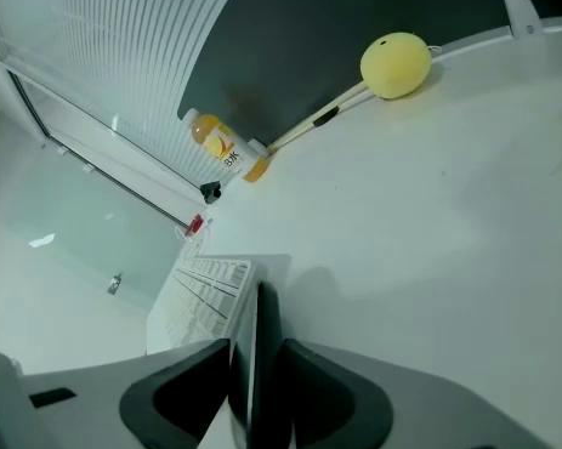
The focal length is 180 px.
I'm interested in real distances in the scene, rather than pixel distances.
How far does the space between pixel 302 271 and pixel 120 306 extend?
1838mm

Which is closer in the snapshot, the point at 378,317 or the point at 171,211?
the point at 378,317

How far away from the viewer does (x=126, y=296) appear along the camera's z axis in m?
1.168

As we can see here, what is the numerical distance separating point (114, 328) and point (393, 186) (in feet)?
6.699

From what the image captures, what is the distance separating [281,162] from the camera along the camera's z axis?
0.324 m

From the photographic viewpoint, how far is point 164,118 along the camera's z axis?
1.495 ft

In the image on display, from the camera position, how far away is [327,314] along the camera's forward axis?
0.316 feet

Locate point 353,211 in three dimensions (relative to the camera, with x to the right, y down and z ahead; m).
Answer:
(0.053, -0.010, 0.132)

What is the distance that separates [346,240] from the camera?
4.76 inches

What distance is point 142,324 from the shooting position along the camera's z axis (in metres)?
1.224

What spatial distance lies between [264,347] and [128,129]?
0.851 meters

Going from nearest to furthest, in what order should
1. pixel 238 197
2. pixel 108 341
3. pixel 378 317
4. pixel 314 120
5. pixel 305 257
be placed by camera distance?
pixel 378 317 < pixel 305 257 < pixel 314 120 < pixel 238 197 < pixel 108 341

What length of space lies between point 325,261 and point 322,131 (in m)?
0.223

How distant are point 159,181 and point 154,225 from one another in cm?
42.5

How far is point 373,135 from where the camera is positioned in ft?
0.554

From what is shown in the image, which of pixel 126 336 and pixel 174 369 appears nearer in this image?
pixel 174 369

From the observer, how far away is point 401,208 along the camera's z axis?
0.343 ft

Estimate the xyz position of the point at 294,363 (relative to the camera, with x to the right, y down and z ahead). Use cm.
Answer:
(0.8, 6.7, 7.3)

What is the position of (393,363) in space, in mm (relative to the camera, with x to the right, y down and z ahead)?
(50, 56, 59)

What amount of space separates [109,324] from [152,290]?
21.13 inches

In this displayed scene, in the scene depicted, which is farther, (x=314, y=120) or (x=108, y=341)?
(x=108, y=341)

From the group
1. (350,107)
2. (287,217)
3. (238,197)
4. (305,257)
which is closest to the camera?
(305,257)

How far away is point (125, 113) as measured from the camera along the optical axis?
465 mm
